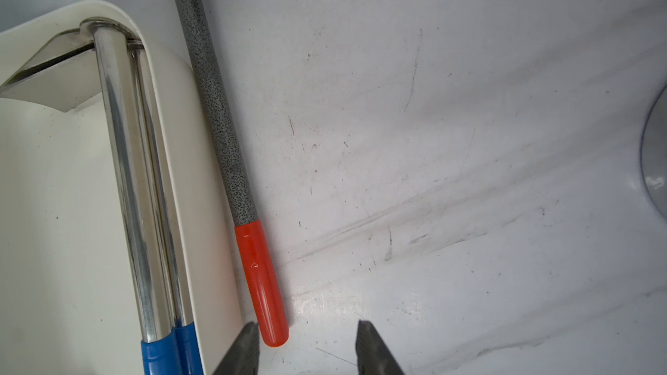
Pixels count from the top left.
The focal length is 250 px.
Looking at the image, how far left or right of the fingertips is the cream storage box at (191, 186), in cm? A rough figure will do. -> left: 9
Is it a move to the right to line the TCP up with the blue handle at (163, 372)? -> No
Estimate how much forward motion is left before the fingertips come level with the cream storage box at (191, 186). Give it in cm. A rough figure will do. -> 11
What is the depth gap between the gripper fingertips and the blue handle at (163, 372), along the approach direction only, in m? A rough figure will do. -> 0.06
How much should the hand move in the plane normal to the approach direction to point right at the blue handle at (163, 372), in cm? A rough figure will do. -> left: 12, down: 13
